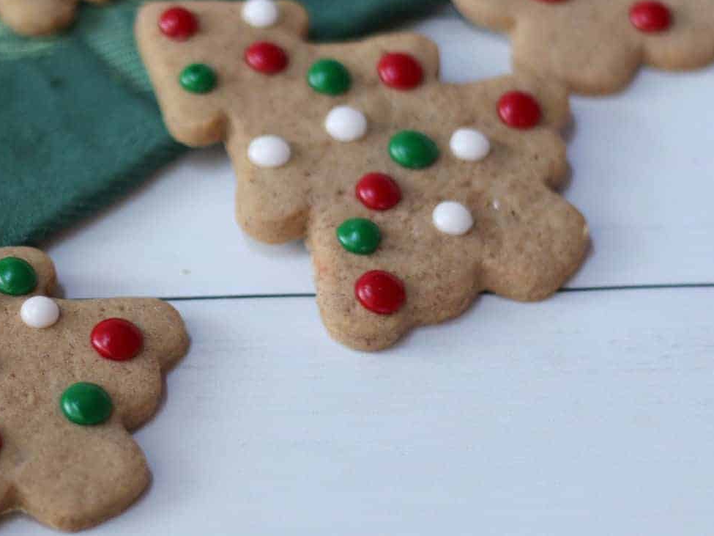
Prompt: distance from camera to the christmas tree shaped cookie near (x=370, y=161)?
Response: Approximately 0.289 meters.

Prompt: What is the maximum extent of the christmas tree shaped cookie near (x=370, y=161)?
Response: Approximately 0.083 meters.

